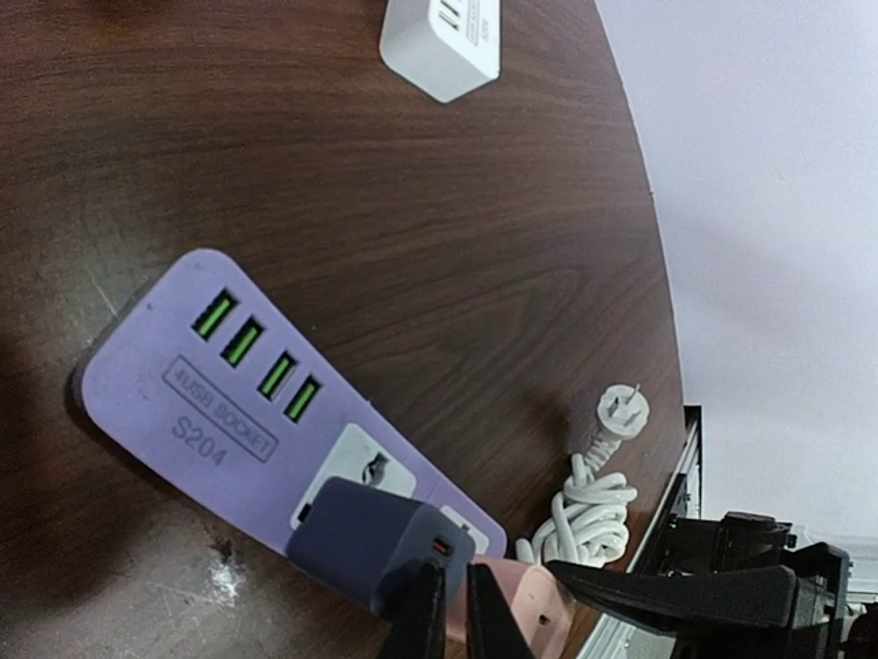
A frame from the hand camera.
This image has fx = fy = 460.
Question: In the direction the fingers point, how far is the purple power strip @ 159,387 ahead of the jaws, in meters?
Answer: 0.010 meters

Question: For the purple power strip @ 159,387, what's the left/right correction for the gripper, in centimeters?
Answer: Left 6.3 centimeters

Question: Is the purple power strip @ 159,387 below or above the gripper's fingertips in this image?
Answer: Above

